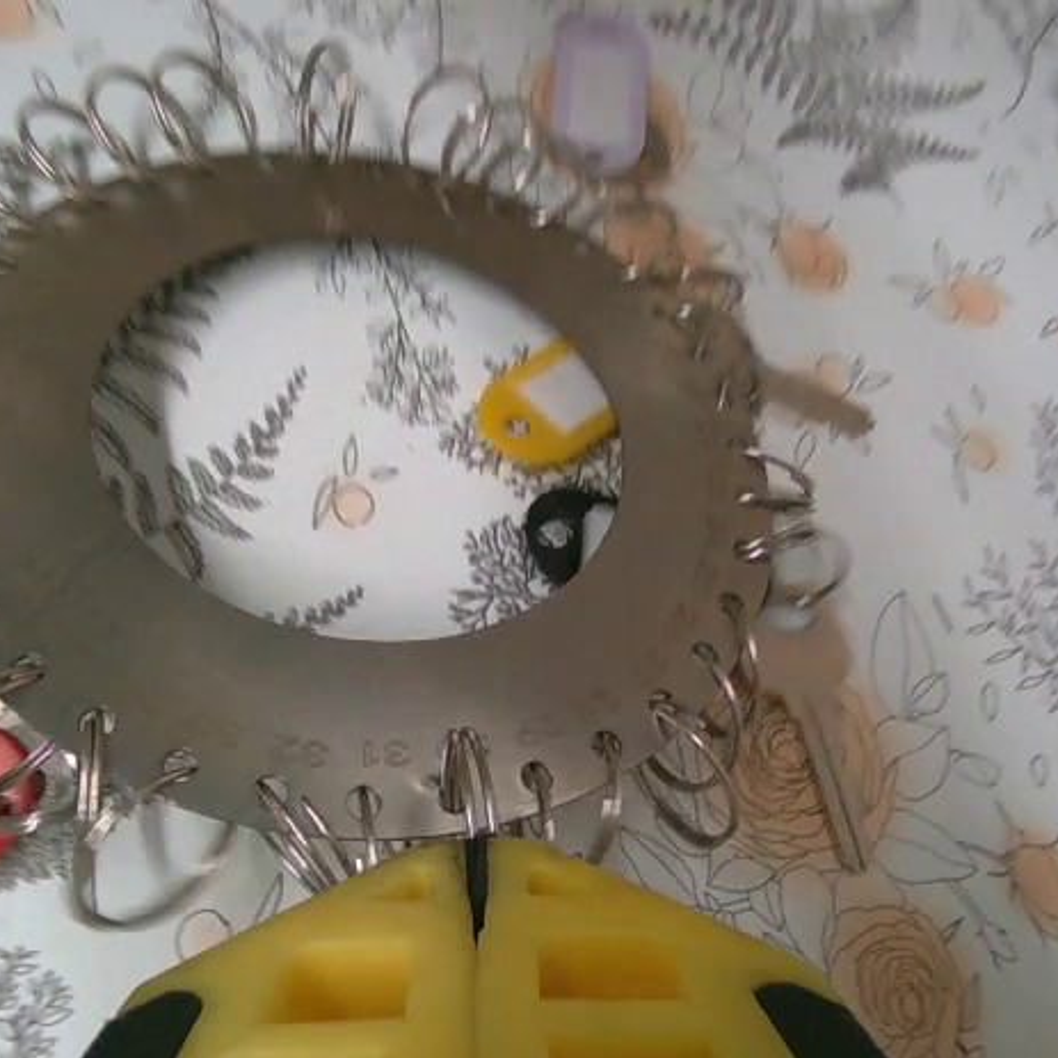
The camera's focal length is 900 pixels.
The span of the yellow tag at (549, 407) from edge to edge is 25 millimeters.
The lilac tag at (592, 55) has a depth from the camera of 211 millimeters.
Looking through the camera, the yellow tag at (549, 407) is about 169 millimeters away.
